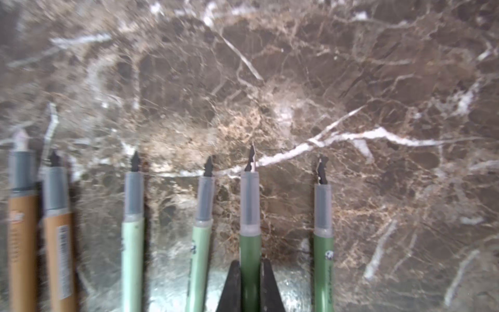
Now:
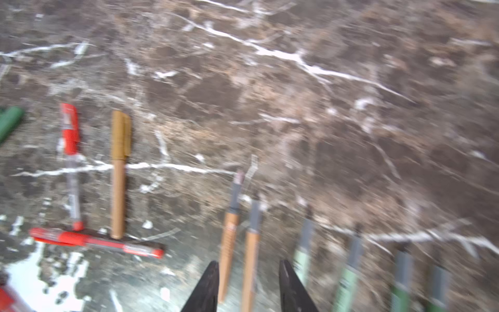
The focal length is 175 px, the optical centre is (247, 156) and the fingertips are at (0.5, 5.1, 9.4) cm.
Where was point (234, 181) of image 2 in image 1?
[17, 150]
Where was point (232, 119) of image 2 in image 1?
[12, 59]
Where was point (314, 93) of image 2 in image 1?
out of view
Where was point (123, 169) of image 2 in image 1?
out of view
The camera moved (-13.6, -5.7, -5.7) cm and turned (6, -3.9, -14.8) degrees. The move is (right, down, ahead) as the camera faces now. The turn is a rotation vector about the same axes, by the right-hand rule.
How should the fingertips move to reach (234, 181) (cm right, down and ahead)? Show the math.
Match in image 1: (17, 150)
Lens distortion: small
Without the rotation = (17, 150) rotated by (-6, 3.9, 14.8) degrees = (56, 116)
Parallax in x = 56 - 234 = -178 px
Pixels from centre = 56 - 247 = -191 px
Depth = (focal length · move right - pixels from centre · move ahead) / parallax = (175 · (-13.6) - (-191) · (-5.7)) / (-178) = (-2380 - 1088.7) / (-178) = -3468.7 / (-178) = 19.5 cm
Right of the camera ≈ -1.4 cm
Down from the camera ≈ 2.6 cm
Offset = (right, down, depth) - fingertips = (-1.4, 2.6, 19.5) - (0.5, 5.1, 9.4) = (-1.9, -2.5, 10.1) cm
Between the fingers? no
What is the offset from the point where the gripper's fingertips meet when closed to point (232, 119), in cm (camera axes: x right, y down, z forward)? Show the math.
Match in image 1: (12, 59)
Lens distortion: small
Without the rotation = (12, 59) rotated by (-6, 3.9, 14.8) degrees = (80, 41)
Parallax in x = 80 - 232 = -152 px
Pixels from centre = 80 - 247 = -167 px
Depth = (focal length · move right - pixels from centre · move ahead) / parallax = (175 · (-13.6) - (-167) · (-5.7)) / (-152) = (-2380 - 951.9) / (-152) = -3331.9 / (-152) = 21.9 cm
Right of the camera ≈ -1.8 cm
Down from the camera ≈ -4.3 cm
Offset = (right, down, depth) - fingertips = (-1.8, -4.3, 21.9) - (0.5, 5.1, 9.4) = (-2.3, -9.4, 12.5) cm
Between the fingers? no
